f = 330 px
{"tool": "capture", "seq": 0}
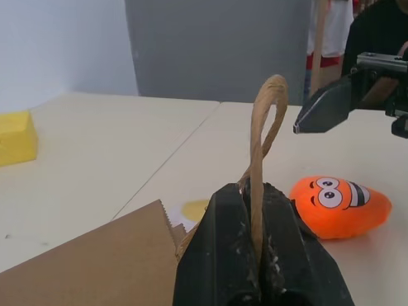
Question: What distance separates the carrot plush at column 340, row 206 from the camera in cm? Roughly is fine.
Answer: 28 cm

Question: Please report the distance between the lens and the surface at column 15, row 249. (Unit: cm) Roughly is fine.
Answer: 32 cm

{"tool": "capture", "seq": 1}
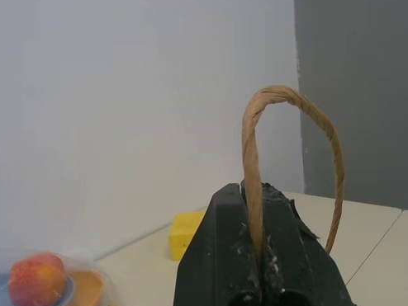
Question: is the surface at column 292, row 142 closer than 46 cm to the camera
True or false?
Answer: false

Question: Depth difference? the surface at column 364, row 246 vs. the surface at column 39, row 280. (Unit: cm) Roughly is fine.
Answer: 9 cm

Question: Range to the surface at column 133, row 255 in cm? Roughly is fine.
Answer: 60 cm

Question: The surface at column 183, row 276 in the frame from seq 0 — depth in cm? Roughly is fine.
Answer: 6 cm

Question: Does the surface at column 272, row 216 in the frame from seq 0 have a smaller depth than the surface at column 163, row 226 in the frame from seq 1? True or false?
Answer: true

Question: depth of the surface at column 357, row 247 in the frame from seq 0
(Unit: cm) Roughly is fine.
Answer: 29 cm

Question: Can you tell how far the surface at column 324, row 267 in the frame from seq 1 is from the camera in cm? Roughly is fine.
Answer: 6 cm

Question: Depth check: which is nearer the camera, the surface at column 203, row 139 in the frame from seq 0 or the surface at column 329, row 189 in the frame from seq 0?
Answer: the surface at column 329, row 189 in the frame from seq 0

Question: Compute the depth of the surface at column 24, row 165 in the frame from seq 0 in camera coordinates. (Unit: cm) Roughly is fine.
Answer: 48 cm

